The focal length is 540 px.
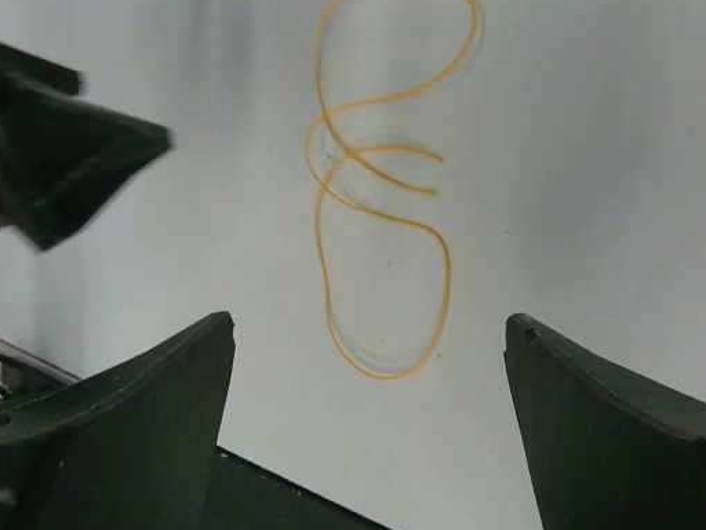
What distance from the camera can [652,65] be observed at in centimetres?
24.9

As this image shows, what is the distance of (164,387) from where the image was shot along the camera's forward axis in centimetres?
10.2

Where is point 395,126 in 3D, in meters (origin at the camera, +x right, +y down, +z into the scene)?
(0.026, -0.084, 0.327)

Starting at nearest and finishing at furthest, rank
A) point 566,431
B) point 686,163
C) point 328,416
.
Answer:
point 566,431
point 686,163
point 328,416

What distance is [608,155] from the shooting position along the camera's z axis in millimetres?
266

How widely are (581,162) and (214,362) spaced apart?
0.723 feet

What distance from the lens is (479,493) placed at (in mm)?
334

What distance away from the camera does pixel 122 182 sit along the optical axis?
0.267 meters

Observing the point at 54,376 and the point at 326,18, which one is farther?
the point at 54,376

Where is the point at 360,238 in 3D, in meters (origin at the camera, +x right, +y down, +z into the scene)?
(0.005, -0.018, 0.352)

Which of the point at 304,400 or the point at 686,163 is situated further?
the point at 304,400

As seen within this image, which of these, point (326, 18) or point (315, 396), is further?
point (315, 396)

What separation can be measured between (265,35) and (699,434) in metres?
0.366

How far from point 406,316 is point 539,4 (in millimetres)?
192

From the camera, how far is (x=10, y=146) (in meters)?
0.213

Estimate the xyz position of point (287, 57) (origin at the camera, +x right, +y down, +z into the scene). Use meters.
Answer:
(-0.044, -0.139, 0.361)

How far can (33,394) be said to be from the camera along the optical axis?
59.7cm

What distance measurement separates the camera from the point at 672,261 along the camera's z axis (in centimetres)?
25.7

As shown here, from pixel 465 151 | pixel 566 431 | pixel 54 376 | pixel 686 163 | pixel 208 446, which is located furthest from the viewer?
pixel 54 376

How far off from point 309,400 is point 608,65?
0.289m

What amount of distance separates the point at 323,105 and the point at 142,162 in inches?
5.05

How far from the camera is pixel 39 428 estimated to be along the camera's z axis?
7.2 centimetres

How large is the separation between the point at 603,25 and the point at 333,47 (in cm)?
16.1
